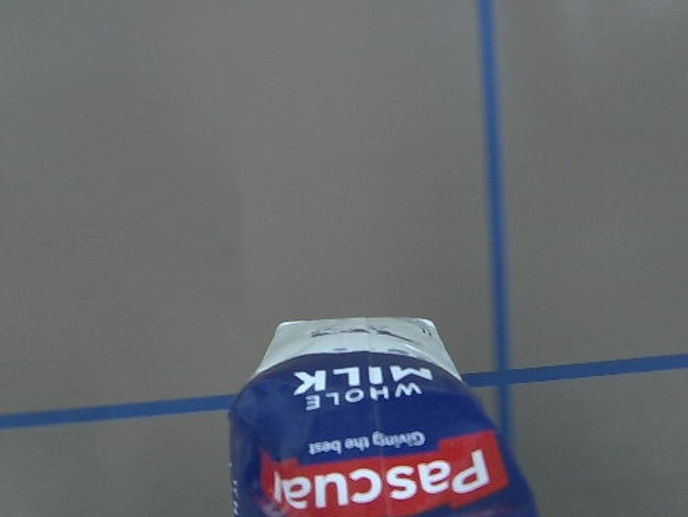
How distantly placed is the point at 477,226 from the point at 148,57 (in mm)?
250

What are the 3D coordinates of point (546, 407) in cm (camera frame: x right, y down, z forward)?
(14.0, 10.3, 45.1)

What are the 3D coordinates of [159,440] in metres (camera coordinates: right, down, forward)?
(-0.125, 0.124, 0.434)

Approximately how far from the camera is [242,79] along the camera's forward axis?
0.430 meters

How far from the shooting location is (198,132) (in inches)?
16.88

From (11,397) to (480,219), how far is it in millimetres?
340

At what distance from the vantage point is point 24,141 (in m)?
0.421

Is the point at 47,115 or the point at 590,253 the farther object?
the point at 590,253

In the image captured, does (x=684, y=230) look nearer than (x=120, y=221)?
No

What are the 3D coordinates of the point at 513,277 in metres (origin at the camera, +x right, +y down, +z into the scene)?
(0.116, 0.013, 0.447)

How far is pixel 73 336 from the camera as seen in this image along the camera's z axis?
427 mm

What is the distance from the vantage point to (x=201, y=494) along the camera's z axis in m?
0.437

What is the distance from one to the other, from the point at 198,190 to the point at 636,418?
341mm

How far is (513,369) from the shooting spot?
448 millimetres

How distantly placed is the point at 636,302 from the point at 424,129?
190 mm

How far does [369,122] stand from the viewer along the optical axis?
0.437 meters

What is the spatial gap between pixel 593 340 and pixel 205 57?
329 millimetres

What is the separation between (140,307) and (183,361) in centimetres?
4.7

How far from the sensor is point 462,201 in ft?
1.452

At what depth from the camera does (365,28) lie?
1.426 feet

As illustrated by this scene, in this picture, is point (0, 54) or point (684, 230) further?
point (684, 230)
